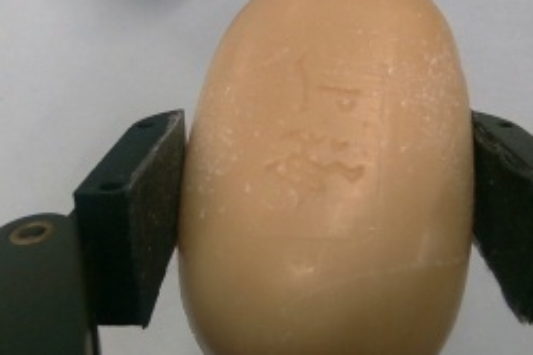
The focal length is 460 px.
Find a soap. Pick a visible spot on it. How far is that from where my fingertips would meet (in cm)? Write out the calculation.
Where the fingertips would meet: pixel (311, 135), depth: about 10.8 cm
Soap: pixel (325, 224), depth: about 7.7 cm
Ahead = object depth - fingertip depth = 7.7 - 10.8 = -3.1 cm
Right of the fingertips: about 0.1 cm
Down from the fingertips: about 1.6 cm
Straight-line distance = sqrt(ahead^2 + right^2 + down^2) = sqrt((-3.1)^2 + 0.1^2 + 1.6^2) = 3.5 cm
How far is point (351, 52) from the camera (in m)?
0.09
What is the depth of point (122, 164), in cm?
8.0
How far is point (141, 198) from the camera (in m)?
0.08
